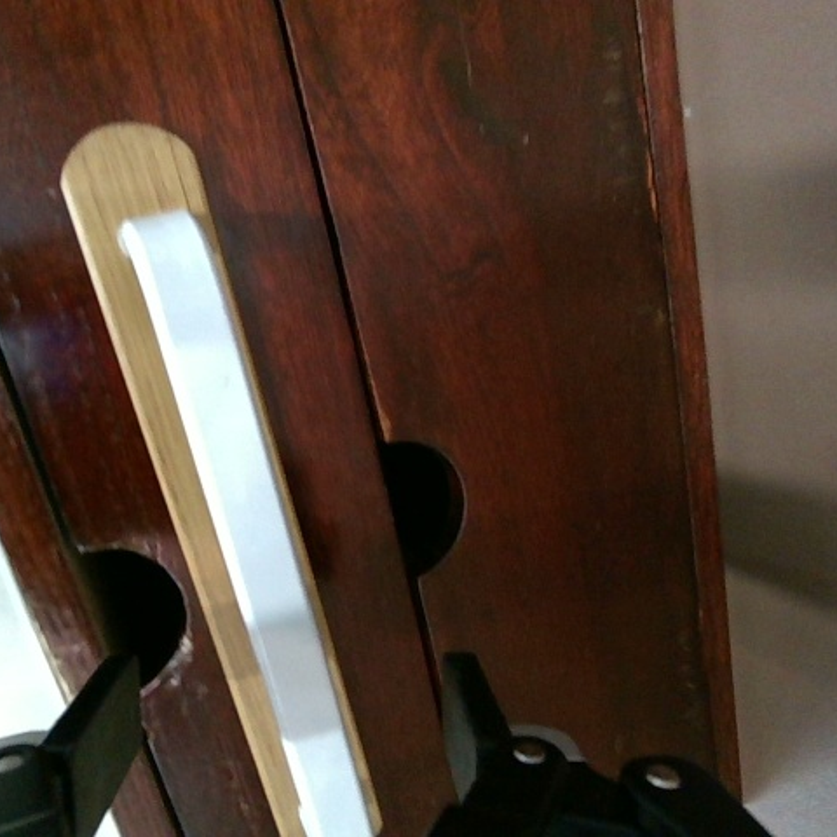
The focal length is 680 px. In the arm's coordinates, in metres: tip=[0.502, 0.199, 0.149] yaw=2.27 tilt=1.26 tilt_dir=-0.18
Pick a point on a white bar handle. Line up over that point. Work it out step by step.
White bar handle: pixel (232, 539)
Going straight down, the gripper lands at: (752, 451)
Offset right in the picture: about -0.006 m
Offset up in the picture: about 0.039 m (as if seen from straight overhead; perspective puts the point's pixel below the landing spot)
Picture right, in the arm's axes = (cos(yaw), sin(yaw)) = (cos(2.27), sin(2.27)) = (-0.644, 0.765)
Picture up, in the arm's axes = (-sin(yaw), cos(yaw)) = (-0.765, -0.644)
Move = offset right * picture right + offset up * picture up = -0.006 * (-0.644, 0.765) + 0.039 * (-0.765, -0.644) = (-0.026, -0.030) m
New position = tip + move = (0.502, 0.199) + (-0.026, -0.030) = (0.476, 0.169) m
Length of the move = sqrt((-0.026)^2 + (-0.030)^2) = 0.040 m
Already lined up (within 0.02 m)? 0.040 >= 0.02, so no
